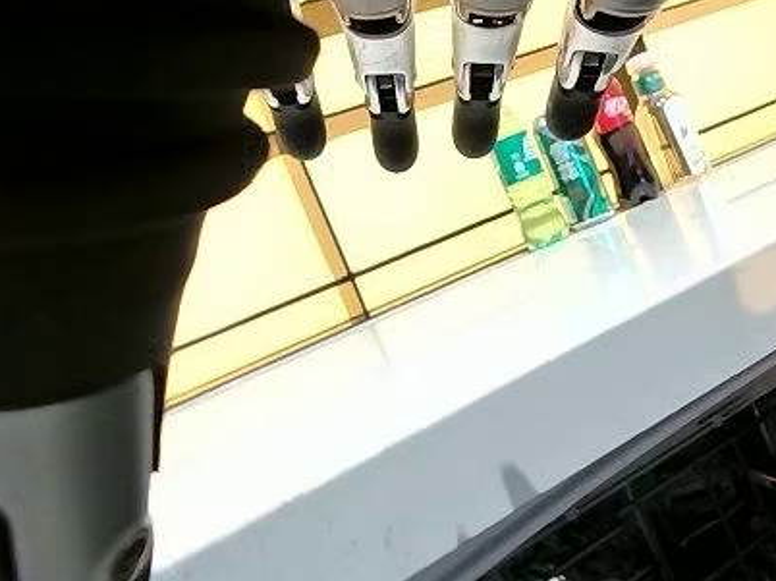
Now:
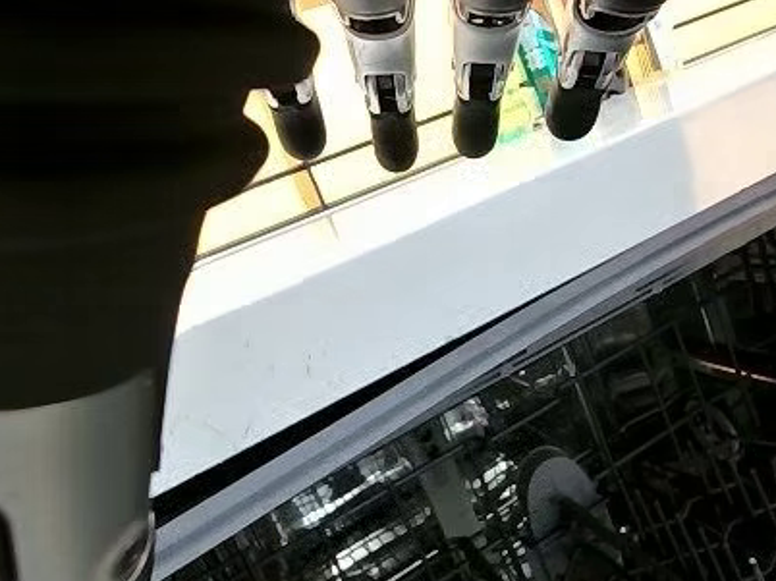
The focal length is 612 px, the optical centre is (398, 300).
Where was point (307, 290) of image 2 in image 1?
[384, 463]
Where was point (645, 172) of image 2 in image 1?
[700, 326]
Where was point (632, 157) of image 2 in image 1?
[685, 313]
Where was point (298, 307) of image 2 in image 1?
[375, 481]
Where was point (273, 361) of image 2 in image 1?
[352, 536]
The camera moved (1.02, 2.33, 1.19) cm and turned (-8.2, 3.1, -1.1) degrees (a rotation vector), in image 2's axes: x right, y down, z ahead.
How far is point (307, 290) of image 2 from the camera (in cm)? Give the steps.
Same point in image 1: (384, 463)
Lens distortion: small
Without the rotation = (384, 463) rotated by (8.2, -3.1, 1.1) degrees = (349, 372)
Shift in y = 372 - 290 = 82 px
Pixels from centre = 372 - 300 = 72 px
Depth = (focal length * move down - pixels from centre * move ahead) / shift = (612 * 2.33 - 72 * 1.19) / 82 = (1425.96 - 85.68) / 82 = 1340.28 / 82 = 16.3 cm
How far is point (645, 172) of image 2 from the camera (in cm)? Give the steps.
Same point in image 1: (700, 326)
Lens distortion: small
Without the rotation = (700, 326) rotated by (8.2, -3.1, 1.1) degrees = (661, 244)
Shift in y = 244 - 172 = 72 px
Pixels from centre = 244 - 300 = -56 px
Depth = (focal length * move down - pixels from centre * move ahead) / shift = (612 * 2.33 - (-56) * 1.19) / 72 = (1425.96 - (-66.64)) / 72 = 1492.6 / 72 = 20.7 cm
